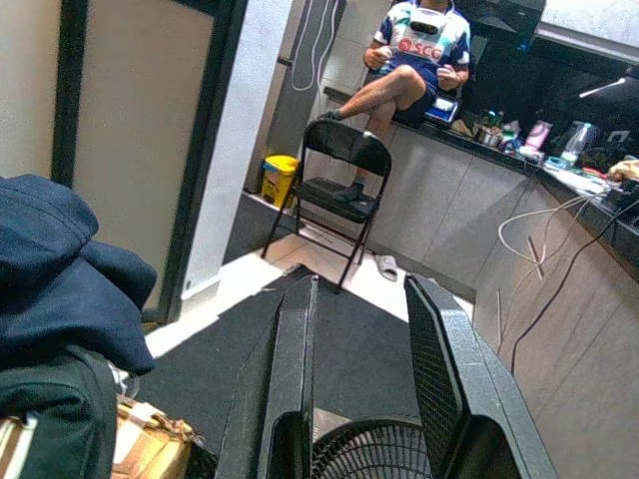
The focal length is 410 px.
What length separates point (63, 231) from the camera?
0.237m

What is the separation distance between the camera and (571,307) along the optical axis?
814 millimetres

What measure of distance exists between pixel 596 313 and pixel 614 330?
0.070m

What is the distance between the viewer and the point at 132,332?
26.6 centimetres

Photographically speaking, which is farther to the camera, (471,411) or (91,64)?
(91,64)

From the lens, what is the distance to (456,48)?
1.744m

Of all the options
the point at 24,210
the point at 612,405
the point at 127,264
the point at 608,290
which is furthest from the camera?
the point at 608,290

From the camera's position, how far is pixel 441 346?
0.258 ft

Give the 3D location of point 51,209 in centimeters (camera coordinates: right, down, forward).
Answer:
(-15.8, -1.5, 23.8)

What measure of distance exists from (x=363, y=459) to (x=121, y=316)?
0.385m

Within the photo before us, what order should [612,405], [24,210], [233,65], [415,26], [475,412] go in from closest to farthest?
[475,412]
[24,210]
[612,405]
[233,65]
[415,26]

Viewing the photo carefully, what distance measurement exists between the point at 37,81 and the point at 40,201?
778 millimetres

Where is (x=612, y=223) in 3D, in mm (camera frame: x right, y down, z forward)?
(578, -22, 801)

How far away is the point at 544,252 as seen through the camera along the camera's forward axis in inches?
43.86

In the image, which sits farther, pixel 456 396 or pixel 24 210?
pixel 24 210

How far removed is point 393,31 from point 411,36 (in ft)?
0.306

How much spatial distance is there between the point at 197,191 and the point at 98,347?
927 mm

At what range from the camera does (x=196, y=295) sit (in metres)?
1.338

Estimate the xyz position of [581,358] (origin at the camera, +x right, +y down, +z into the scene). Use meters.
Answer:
(0.464, 0.221, 0.718)

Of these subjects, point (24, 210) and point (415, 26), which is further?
point (415, 26)

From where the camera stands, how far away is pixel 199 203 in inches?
45.10

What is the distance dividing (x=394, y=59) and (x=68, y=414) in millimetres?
1839

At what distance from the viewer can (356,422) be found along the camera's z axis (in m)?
0.501
